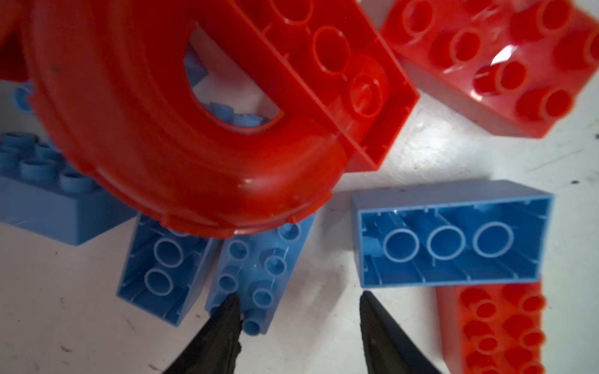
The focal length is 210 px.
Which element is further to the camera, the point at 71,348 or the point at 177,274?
the point at 71,348

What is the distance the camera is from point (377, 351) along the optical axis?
0.078m

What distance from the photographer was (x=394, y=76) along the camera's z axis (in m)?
0.069

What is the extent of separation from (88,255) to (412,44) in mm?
186

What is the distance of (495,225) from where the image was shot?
0.077 m

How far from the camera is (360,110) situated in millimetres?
66

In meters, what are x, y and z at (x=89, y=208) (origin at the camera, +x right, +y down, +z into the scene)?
(-0.083, 0.008, 0.083)

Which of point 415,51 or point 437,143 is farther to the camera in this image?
point 437,143

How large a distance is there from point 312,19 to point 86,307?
0.195 m

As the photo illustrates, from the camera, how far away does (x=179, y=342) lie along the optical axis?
13.5cm

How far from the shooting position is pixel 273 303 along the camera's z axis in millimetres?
96

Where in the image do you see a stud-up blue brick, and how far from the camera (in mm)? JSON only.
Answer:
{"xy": [257, 267], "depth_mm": 92}

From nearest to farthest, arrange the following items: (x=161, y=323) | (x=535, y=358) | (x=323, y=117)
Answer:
(x=323, y=117) < (x=535, y=358) < (x=161, y=323)

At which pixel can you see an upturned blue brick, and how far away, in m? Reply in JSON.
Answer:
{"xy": [451, 241], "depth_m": 0.081}

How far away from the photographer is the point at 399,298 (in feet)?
0.366

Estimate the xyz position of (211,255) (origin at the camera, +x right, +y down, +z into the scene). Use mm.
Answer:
(-42, 31, 101)

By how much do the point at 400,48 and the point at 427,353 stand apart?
0.470 ft

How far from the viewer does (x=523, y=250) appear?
7.8 cm

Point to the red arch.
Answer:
(152, 145)
